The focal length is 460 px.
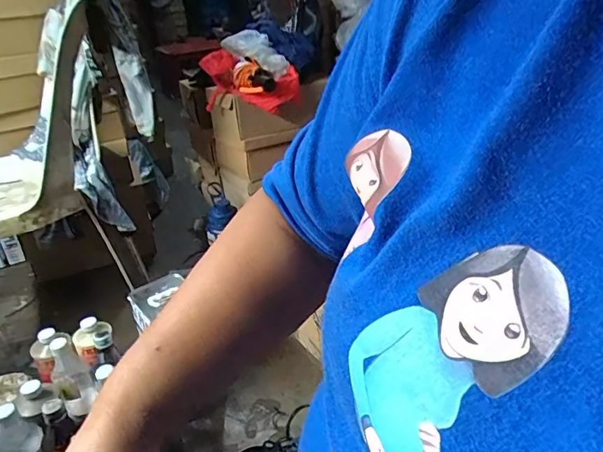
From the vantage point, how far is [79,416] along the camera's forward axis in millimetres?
876

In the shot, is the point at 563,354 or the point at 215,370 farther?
the point at 215,370

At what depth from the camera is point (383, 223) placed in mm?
187

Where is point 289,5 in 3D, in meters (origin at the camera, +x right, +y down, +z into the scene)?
(-0.031, -0.559, 1.168)

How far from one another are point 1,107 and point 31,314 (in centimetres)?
52.0

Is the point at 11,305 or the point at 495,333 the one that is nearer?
the point at 495,333

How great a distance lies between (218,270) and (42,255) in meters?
1.155

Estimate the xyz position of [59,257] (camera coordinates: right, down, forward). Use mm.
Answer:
(-678, 87, 1294)

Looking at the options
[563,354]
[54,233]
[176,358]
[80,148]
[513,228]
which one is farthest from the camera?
[54,233]

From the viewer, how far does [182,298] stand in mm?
303

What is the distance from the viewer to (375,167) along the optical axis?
0.203 m

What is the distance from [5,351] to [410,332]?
1247 millimetres

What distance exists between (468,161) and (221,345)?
202 millimetres

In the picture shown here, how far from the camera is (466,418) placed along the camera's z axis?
0.456 ft

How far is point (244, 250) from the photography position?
12.25 inches

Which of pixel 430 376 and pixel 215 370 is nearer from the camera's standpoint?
pixel 430 376

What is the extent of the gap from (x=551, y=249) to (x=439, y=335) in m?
0.045

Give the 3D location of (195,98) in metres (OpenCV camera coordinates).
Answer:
(-0.294, -0.356, 1.283)

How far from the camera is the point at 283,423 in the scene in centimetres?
87.7

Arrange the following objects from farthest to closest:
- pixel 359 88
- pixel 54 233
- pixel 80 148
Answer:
pixel 54 233 > pixel 80 148 > pixel 359 88

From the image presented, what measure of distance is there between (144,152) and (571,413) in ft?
5.410

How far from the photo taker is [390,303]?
0.168 metres

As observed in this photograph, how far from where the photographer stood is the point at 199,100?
1.291 meters
